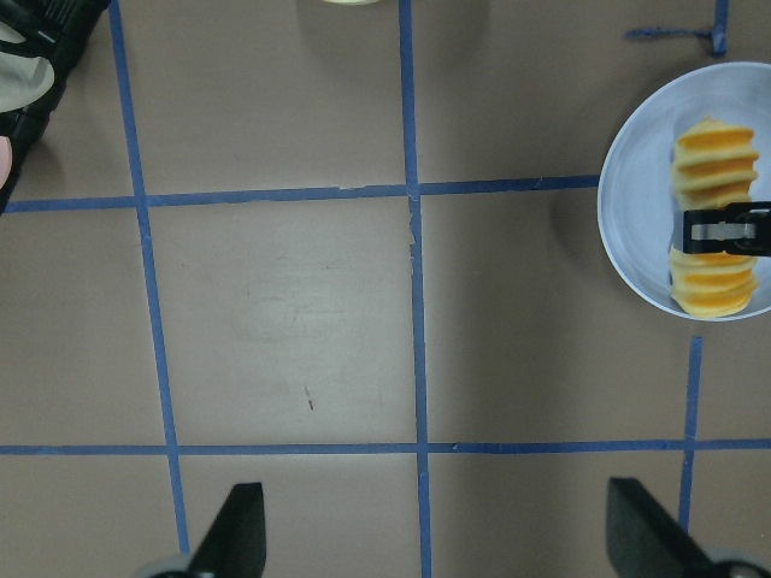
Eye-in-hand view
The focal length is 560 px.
Camera distance of the plate at (633, 204)?
A: 0.457 m
B: 0.703 m
C: 0.297 m
D: 0.193 m
A

Up or down from the gripper's aim in the wrist cam: how far to the bread at (713, 151)?
A: 0.132 m up
B: 0.132 m down
A

What two moves in the plane normal to the approach direction would put the TCP in line with the plate at (633, 204)?
A: 0.185 m right / 0.094 m up
B: 0.185 m left / 0.094 m down
C: 0.185 m right / 0.094 m down
D: 0.185 m left / 0.094 m up
A

How much approach distance remains between the fingertips and the bread at (713, 151)?
A: 0.175 m
B: 0.269 m
B

How far should the hand move laterally to line up with the bread at (713, 151)?
A: 0.225 m left
B: 0.225 m right
B

